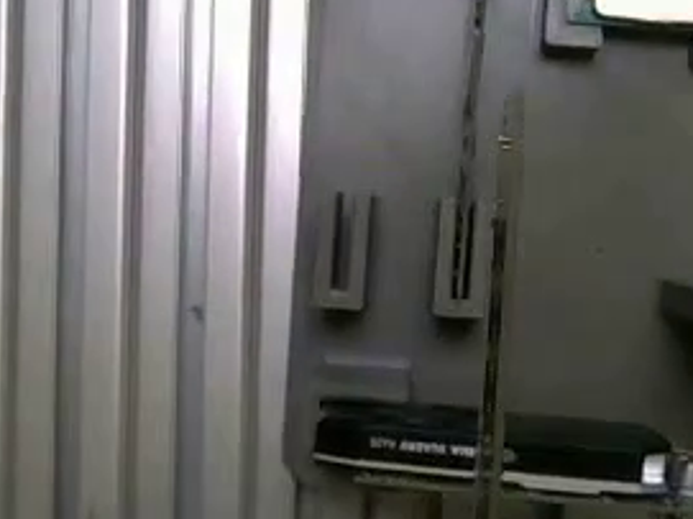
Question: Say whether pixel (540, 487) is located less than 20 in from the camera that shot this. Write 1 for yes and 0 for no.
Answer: 1

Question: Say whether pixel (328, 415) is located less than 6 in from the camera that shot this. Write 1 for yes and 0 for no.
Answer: 0

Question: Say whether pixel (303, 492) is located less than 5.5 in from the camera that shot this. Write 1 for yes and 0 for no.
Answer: 0

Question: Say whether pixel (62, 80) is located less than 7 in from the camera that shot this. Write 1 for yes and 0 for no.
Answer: 0

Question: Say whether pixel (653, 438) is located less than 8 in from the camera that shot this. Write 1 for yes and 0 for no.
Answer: 0

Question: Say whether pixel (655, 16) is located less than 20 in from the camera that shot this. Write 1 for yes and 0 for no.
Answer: 1

